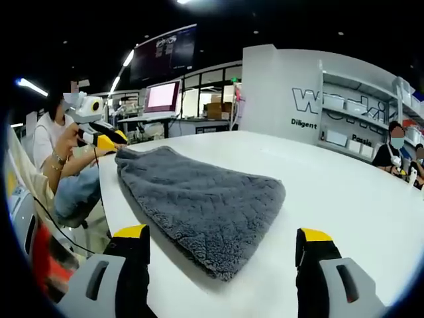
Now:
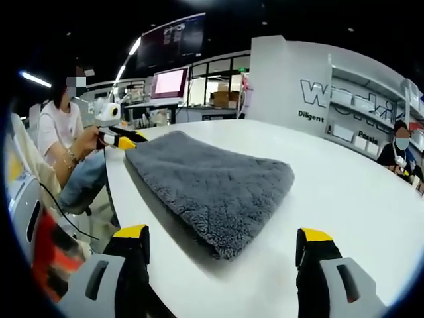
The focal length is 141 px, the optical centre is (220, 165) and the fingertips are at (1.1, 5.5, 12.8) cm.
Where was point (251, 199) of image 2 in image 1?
[246, 223]
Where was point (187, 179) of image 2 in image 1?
[182, 203]
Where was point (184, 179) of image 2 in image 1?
[179, 203]
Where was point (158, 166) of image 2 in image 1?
[150, 188]
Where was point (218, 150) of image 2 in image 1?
[209, 168]
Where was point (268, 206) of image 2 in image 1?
[262, 229]
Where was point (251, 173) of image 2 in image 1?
[244, 193]
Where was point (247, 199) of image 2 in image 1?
[242, 222]
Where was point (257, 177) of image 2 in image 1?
[250, 199]
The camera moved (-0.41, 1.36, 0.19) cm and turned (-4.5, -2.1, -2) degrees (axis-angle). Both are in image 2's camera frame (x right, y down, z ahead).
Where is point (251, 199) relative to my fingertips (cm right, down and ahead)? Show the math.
In image 1: (246, 223)
Lens distortion: too large to triangulate
Estimated depth ≈ 13.3 cm
Right of the camera ≈ 3.0 cm
Down from the camera ≈ 3.4 cm
Offset = (right, down, depth) - fingertips = (3.0, 3.4, 13.3) - (1.1, 5.5, 12.8) = (1.9, -2.1, 0.5) cm
Between the fingers? no
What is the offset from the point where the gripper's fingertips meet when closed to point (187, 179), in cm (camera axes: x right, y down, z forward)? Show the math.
In image 1: (182, 203)
Lens distortion: too large to triangulate
Estimated depth ≈ 16.7 cm
Right of the camera = (x - centre x) × depth / focal length = (187 - 220) × 16.7 / 141 = -3.9 cm
Down from the camera = (y - centre y) × depth / focal length = (179 - 165) × 16.7 / 141 = 1.7 cm
Offset = (right, down, depth) - fingertips = (-3.9, 1.7, 16.7) - (1.1, 5.5, 12.8) = (-5.0, -3.8, 3.9) cm
Between the fingers? no
